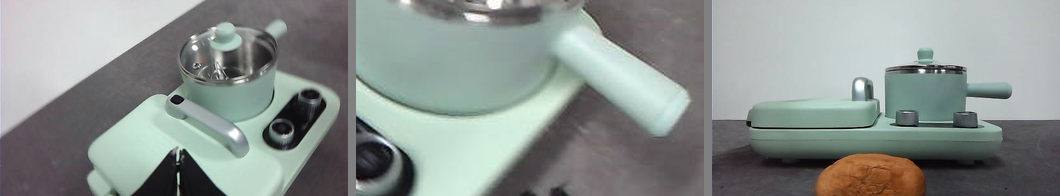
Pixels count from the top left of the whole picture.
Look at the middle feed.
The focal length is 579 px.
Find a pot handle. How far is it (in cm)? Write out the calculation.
Location: (623, 81)
Endpoints: (563, 32), (678, 119)
Size in pixels = √((678 - 563)² + (119 - 32)²) = 144 px
Actual size ≈ 8.1 cm
Distance = focal length × actual size / size in pixels = 579 × 8.1 / 144 = 32.6 cm
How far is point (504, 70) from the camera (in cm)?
33.0
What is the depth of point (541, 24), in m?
0.313
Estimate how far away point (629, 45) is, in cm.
52.0
